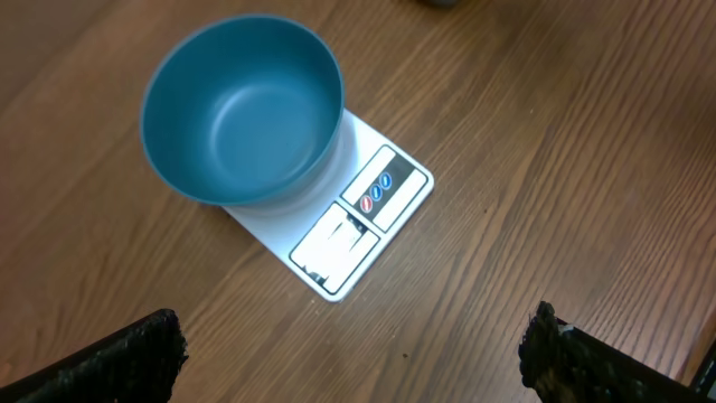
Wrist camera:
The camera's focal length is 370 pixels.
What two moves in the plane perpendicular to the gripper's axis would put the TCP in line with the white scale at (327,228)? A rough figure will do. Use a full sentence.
You'd move 1in to the left and 4in down.

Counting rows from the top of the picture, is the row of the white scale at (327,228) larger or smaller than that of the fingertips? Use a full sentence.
The row number is smaller for the white scale at (327,228).

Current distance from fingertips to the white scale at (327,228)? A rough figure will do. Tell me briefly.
Distance from the fingertips to the white scale: 10in.

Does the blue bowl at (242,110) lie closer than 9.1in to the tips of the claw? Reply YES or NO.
NO

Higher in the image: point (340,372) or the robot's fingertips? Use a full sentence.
The robot's fingertips are higher in the image.

